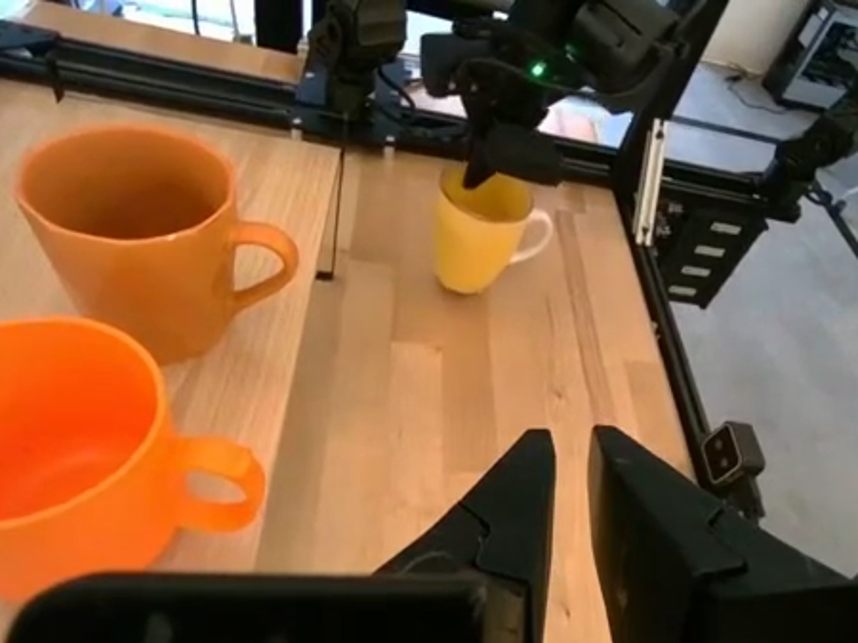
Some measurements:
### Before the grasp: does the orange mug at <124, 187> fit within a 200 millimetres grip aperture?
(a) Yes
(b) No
(a) Yes

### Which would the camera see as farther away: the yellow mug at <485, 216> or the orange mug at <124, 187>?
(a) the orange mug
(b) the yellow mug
(b) the yellow mug

